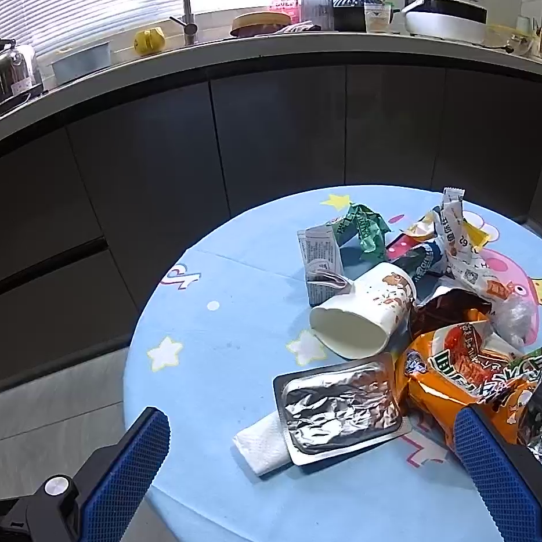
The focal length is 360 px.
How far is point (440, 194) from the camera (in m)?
0.517
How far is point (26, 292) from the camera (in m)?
0.745
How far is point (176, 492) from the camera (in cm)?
22.3
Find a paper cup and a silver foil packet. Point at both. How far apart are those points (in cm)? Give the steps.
Paper cup: pixel (354, 323), depth ≈ 27.9 cm
Silver foil packet: pixel (335, 409), depth ≈ 25.5 cm
Difference across the image ≈ 6.5 cm
Depth difference = 27.9 − 25.5 = 2.4 cm
Total distance = √(difference across the image² + depth difference²) = √(6.5² + 2.4²) = 6.9 cm
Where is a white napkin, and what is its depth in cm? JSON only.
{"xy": [260, 444], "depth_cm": 24.0}
